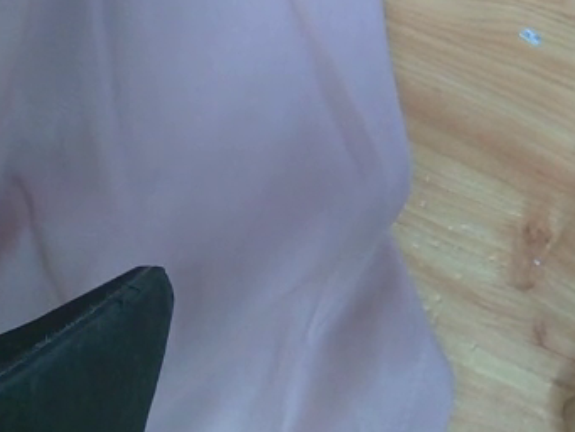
<question>Estimate the distance from the camera to the surface at [331, 216]. (in meters) Format: JSON</question>
<answer>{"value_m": 0.206}</answer>
<question>Depth of the surface at [186, 110] from the viewer, in meters? Format: JSON</question>
<answer>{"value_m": 0.203}</answer>
<question>What's the distance to the surface at [397, 407] from the camera position, in meters? Format: JSON</question>
<answer>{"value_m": 0.245}</answer>
<question>Straight-line distance, the surface at [29, 309] to the surface at [225, 174], in meters? Format: JSON</question>
<answer>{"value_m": 0.060}</answer>
<question>Let me check the distance from the surface at [204, 31] to the surface at [331, 216]. (in meters) Format: JSON</question>
<answer>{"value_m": 0.062}</answer>
<question>What's the camera depth reading for the surface at [204, 31], in meters? Format: JSON</question>
<answer>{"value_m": 0.205}</answer>
